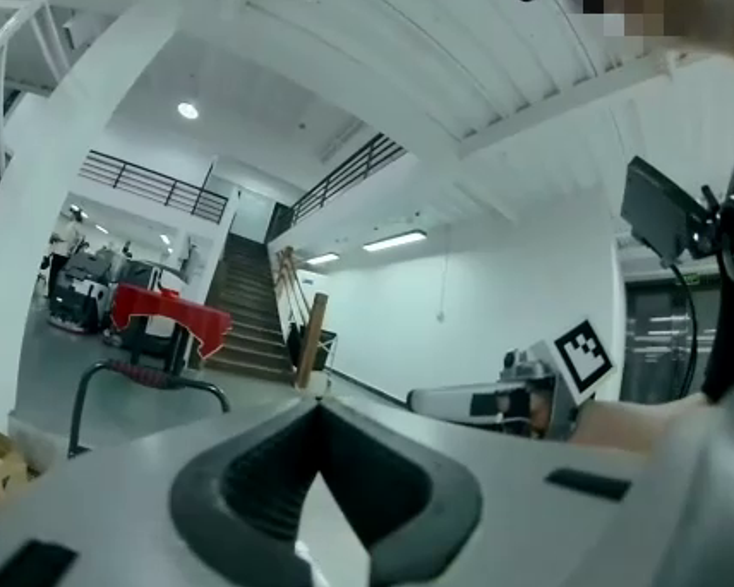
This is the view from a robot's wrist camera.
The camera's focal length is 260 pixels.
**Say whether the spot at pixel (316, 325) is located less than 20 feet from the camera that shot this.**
yes

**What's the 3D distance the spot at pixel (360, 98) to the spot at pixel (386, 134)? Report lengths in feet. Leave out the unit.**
1.1

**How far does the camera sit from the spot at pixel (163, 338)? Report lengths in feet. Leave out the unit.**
7.6

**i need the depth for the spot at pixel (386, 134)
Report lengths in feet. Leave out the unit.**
5.8

